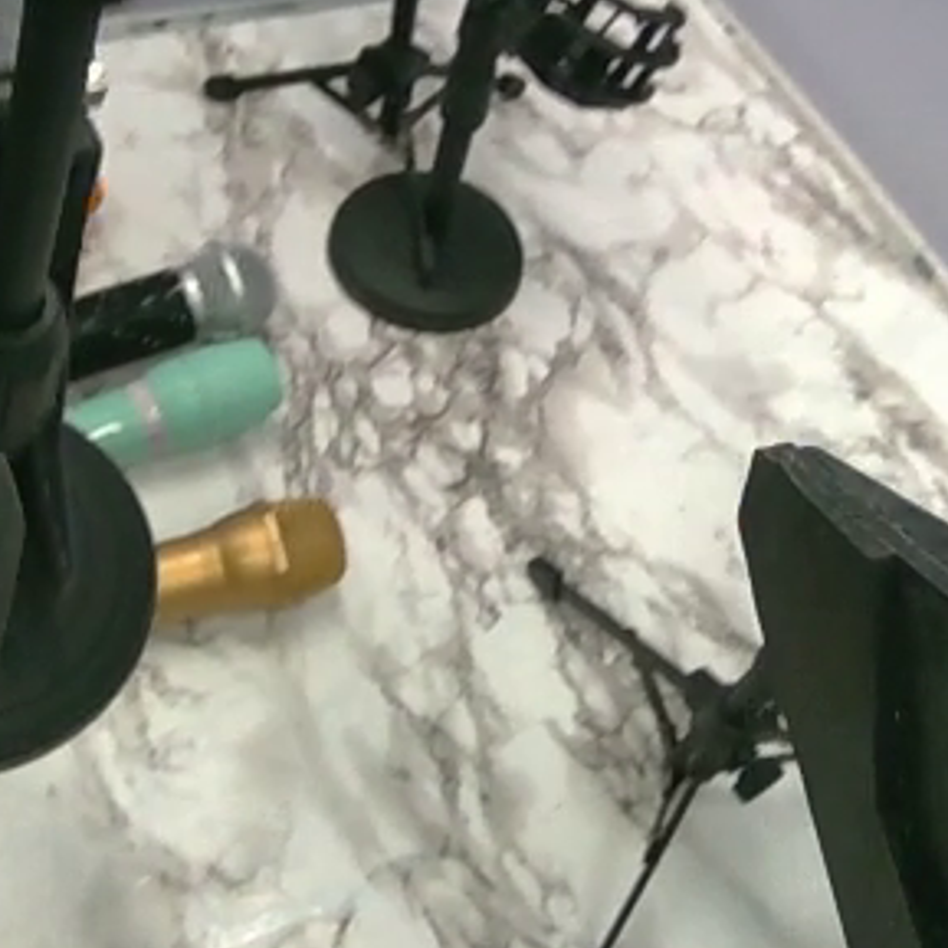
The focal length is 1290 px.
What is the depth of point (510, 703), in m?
0.572
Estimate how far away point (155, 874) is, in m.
0.504
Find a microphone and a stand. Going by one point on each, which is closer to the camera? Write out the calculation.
Microphone: pixel (208, 398), depth ≈ 60.1 cm
Stand: pixel (733, 736), depth ≈ 50.0 cm
Compare the depths: 50.0 < 60.1
Answer: stand
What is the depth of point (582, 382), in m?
0.691
